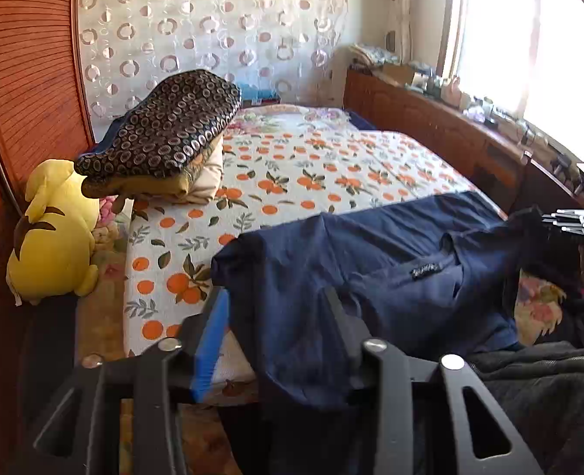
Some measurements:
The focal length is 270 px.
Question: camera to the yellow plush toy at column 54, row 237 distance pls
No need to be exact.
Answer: 38 cm

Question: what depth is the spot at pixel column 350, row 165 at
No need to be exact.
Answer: 47 cm

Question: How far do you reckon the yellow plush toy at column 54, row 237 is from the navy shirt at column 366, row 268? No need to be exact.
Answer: 56 cm

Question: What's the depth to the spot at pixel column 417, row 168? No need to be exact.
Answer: 51 cm

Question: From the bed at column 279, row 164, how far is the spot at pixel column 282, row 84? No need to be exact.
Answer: 190 cm

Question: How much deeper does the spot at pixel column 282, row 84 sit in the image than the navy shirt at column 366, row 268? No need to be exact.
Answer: 169 cm

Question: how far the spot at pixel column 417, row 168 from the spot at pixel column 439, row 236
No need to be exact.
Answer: 23 cm

